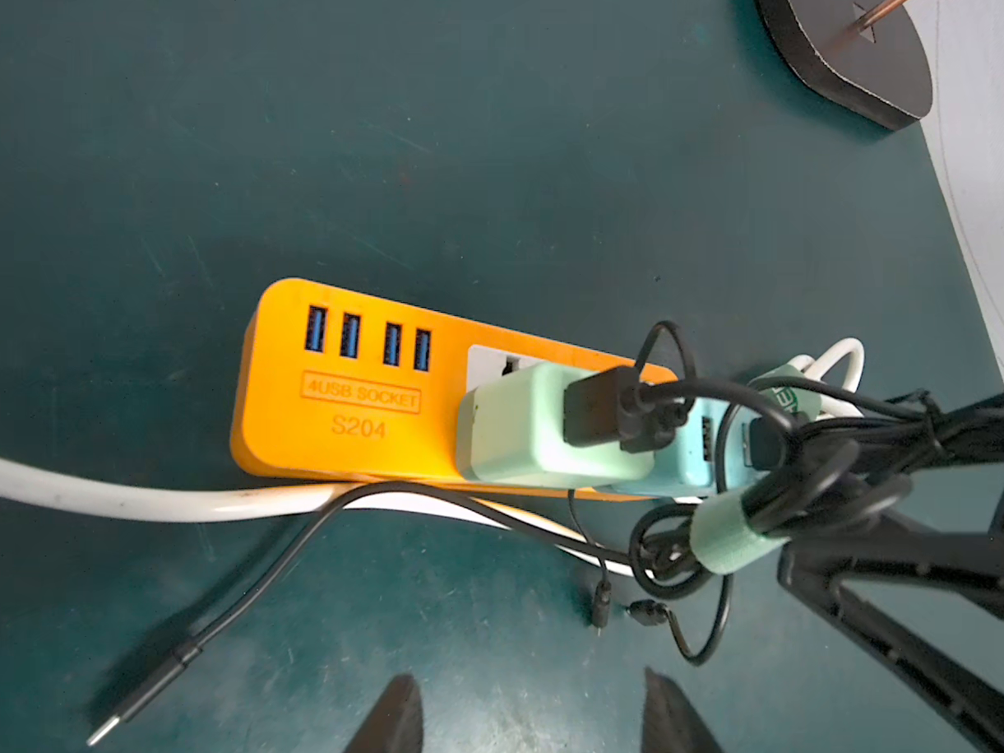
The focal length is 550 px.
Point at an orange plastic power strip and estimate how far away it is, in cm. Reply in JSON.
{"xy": [362, 369], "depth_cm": 15.2}
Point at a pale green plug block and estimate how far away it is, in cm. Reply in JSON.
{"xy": [515, 448], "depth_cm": 13.6}
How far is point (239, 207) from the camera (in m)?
0.170
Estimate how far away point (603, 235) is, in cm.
25.2
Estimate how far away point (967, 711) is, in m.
0.124
